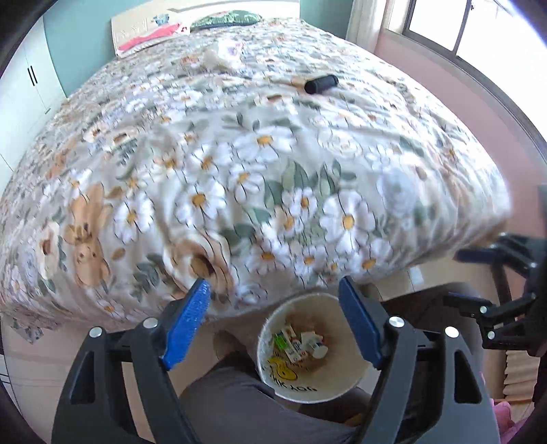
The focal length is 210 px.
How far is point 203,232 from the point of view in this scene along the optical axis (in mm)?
218

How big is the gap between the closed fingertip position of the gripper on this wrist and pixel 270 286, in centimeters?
12.5

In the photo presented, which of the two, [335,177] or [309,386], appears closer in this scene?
[335,177]

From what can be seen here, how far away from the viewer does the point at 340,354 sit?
479 mm

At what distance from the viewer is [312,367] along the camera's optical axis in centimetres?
53.1

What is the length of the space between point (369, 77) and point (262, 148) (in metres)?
0.499

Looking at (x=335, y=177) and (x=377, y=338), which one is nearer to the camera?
(x=377, y=338)

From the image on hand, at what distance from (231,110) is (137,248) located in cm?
26.7

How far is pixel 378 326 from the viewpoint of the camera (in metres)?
0.073

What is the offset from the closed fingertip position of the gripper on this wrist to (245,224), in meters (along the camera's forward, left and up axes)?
(0.091, 0.032, 0.037)

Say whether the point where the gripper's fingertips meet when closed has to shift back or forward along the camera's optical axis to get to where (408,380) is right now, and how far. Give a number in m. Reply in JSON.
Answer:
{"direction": "back", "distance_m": 0.088}

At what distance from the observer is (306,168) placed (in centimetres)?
24.3

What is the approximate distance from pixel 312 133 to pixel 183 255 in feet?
0.768

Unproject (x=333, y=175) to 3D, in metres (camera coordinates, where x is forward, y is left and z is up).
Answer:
(0.243, -0.070, 0.063)

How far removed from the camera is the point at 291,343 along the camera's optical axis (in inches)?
22.32

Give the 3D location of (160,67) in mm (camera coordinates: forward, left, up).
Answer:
(525, 436, 606)

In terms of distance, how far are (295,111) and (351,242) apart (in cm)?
23.1

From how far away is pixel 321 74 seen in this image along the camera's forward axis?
42.9 cm

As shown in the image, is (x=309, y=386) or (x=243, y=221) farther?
(x=309, y=386)

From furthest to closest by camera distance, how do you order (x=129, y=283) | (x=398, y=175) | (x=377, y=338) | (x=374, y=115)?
(x=374, y=115), (x=398, y=175), (x=129, y=283), (x=377, y=338)

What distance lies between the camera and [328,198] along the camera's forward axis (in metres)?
0.238

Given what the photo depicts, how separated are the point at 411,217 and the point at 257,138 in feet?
0.795

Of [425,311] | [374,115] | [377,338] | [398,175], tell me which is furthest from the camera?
[425,311]

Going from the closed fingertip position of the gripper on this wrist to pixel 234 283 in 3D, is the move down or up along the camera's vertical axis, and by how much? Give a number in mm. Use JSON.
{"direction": "down", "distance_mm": 31}

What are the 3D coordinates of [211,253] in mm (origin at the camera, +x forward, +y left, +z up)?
(218, 70, -29)

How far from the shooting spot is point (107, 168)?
253 millimetres

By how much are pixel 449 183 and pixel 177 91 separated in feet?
1.983
